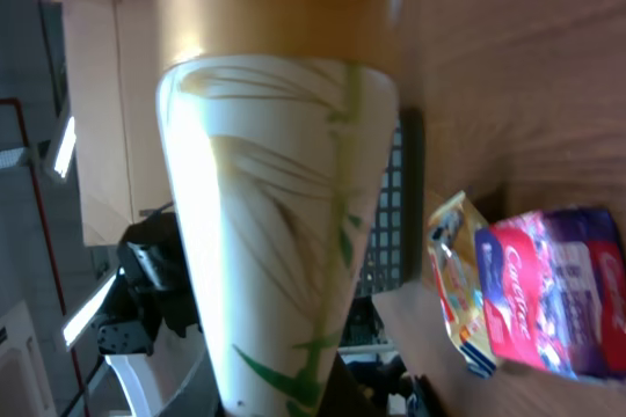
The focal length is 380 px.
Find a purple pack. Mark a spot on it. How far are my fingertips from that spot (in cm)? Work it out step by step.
Where the fingertips would meet: at (269, 344), depth ≈ 9.5 cm
Purple pack: at (550, 264), depth ≈ 28.8 cm
Forward = object depth − fingertip depth = 28.8 − 9.5 = 19.3 cm
Right of the fingertips ≈ 21.7 cm
Down from the fingertips ≈ 1.0 cm
Total distance = √(forward² + right² + down²) = √(19.3² + 21.7² + 1.0²) = 29.1 cm
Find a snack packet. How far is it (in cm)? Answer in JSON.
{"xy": [455, 220], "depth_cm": 42.5}
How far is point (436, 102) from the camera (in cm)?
59.3
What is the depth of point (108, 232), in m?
1.033
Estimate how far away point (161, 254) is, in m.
0.350
